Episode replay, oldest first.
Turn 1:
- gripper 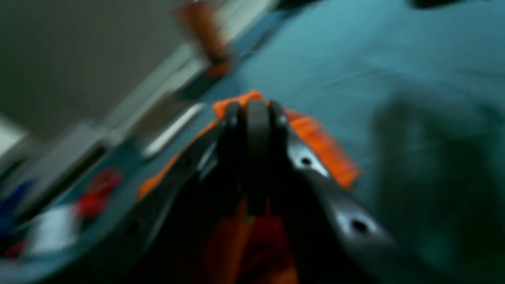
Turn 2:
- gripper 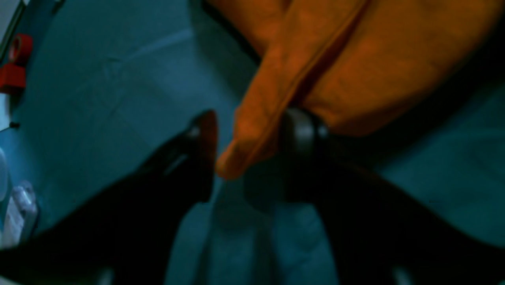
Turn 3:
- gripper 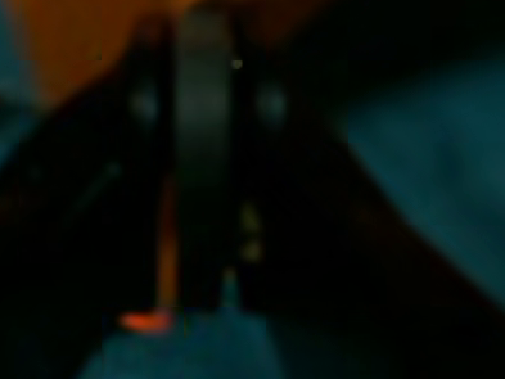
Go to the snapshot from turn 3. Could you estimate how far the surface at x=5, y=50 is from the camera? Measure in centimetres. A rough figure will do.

24

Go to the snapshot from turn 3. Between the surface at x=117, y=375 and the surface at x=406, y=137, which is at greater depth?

surface at x=117, y=375

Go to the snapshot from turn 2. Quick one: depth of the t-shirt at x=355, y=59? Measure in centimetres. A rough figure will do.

9

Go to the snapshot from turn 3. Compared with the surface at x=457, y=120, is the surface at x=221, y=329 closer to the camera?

no

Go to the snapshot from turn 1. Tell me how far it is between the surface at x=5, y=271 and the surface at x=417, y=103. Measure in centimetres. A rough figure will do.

60

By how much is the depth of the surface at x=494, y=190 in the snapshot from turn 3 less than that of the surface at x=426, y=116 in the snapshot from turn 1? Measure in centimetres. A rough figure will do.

12

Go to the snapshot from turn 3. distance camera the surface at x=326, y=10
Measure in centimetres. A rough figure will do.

21

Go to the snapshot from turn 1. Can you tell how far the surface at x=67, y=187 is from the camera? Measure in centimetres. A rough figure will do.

52

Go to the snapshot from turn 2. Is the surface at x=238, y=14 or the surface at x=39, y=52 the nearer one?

surface at x=238, y=14

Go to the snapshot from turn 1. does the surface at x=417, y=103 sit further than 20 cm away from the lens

yes

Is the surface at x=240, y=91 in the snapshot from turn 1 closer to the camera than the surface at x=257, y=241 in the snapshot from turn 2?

no

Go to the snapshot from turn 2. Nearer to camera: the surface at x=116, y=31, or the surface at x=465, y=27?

surface at x=465, y=27

